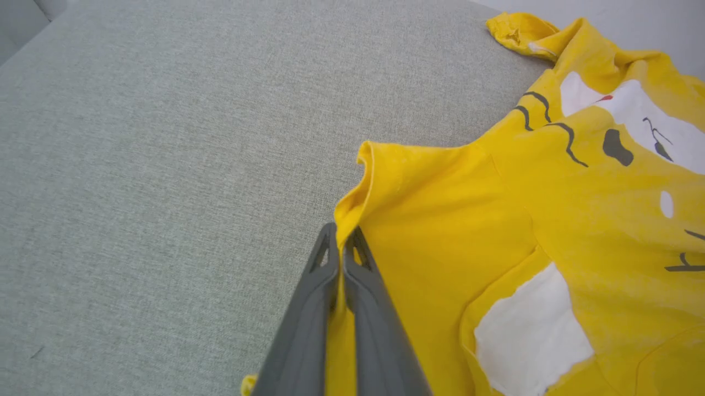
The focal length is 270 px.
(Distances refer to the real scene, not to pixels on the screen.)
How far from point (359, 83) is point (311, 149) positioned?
0.073 m

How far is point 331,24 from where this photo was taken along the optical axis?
24.9cm

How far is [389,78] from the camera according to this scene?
0.216 metres

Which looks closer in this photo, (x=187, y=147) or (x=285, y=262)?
(x=285, y=262)

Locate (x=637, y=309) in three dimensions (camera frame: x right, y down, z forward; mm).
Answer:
(162, 67, 146)

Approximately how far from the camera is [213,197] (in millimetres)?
161

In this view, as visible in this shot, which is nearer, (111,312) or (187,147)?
(111,312)

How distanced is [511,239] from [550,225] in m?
0.029

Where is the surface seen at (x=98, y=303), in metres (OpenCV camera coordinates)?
(-0.133, 0.059, 0.139)

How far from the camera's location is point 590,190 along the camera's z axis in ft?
0.578

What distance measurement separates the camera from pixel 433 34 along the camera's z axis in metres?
0.258

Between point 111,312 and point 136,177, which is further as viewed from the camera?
point 136,177

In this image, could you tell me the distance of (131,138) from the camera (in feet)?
0.570

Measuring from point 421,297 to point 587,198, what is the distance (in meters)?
0.131

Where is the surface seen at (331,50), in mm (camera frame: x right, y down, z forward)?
(-16, -117, 227)

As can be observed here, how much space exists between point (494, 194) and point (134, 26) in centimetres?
31.5

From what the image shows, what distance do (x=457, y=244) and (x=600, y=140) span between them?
15.1 centimetres

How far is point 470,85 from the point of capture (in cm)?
22.2

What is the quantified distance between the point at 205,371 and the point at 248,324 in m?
0.030

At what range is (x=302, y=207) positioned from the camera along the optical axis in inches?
6.34

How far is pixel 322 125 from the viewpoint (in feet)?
0.612
